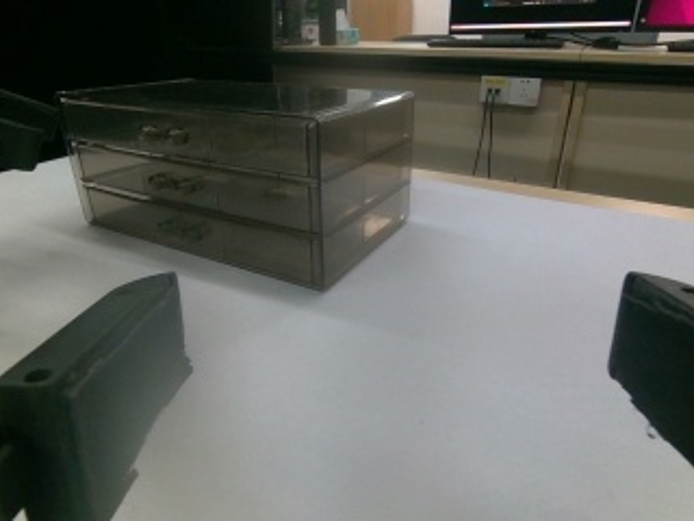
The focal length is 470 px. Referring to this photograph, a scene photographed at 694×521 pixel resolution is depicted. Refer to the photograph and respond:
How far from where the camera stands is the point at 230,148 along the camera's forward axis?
276mm

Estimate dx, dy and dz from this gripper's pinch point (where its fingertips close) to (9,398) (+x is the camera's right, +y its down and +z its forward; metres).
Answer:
(-0.050, 0.010, -0.057)

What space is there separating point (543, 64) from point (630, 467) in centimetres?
132.6

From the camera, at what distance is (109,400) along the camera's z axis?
63mm

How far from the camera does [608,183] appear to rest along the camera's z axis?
4.261ft

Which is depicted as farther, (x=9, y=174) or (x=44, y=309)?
(x=9, y=174)

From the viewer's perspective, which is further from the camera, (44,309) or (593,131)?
(593,131)

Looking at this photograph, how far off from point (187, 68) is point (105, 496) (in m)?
1.500

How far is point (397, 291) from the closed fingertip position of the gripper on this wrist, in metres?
0.173

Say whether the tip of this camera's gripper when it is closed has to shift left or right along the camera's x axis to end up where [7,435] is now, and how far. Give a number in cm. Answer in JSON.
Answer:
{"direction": "left", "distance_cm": 5.1}

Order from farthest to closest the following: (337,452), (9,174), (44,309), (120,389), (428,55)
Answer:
(428,55)
(9,174)
(44,309)
(337,452)
(120,389)

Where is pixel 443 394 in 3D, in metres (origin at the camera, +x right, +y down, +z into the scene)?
(0.042, 0.058, 0.206)

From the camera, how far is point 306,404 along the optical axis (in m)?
0.202

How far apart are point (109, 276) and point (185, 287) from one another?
0.182 ft

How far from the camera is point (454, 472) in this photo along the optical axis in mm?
170

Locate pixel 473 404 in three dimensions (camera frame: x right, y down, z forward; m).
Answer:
(0.054, 0.062, 0.200)

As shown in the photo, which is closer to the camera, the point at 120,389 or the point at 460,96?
the point at 120,389

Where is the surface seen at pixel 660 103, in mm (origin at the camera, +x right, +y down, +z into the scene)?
(786, -394, 1162)

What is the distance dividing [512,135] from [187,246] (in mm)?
1272

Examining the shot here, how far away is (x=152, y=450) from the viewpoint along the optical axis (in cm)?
18.1

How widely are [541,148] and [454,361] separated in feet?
4.278

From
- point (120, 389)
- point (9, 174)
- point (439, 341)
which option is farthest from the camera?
point (9, 174)

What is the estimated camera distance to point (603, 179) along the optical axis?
4.267ft

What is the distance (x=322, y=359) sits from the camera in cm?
22.8

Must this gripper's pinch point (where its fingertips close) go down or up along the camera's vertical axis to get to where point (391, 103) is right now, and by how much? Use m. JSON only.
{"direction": "up", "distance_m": 0.107}

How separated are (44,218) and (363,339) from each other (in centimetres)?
31.9

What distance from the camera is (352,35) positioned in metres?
1.803
